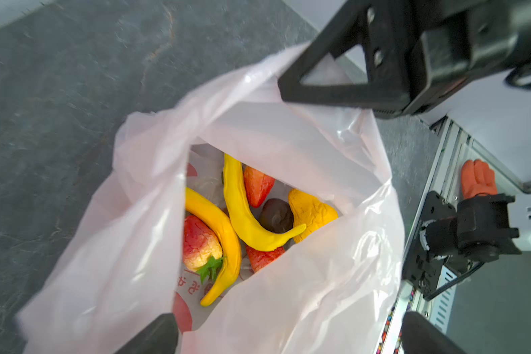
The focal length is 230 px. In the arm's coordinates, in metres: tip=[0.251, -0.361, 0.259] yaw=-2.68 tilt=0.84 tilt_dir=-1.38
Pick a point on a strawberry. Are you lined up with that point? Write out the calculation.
Strawberry: pixel (259, 183)
Where the gripper would land, going straight down: (231, 295)
Offset right in the image ≈ 0.026 m
Offset up in the image ≈ 0.145 m
Image right, in the arm's axes = (cos(yaw), sin(yaw)) = (cos(-2.68), sin(-2.68)) = (-0.895, -0.445)
Image up, in the arm's axes = (-sin(yaw), cos(yaw)) = (0.445, -0.895)
Move = offset right × image right + offset up × image up = 0.026 × (-0.895, -0.445) + 0.145 × (0.445, -0.895) = (0.041, -0.141) m
Goal = tip + move = (0.251, -0.361) + (0.041, -0.141) = (0.292, -0.502) m
Length of the move = √(0.041² + (-0.141)²) = 0.147 m
Lined up (within 0.02 m)? 0.147 ≥ 0.02, so no
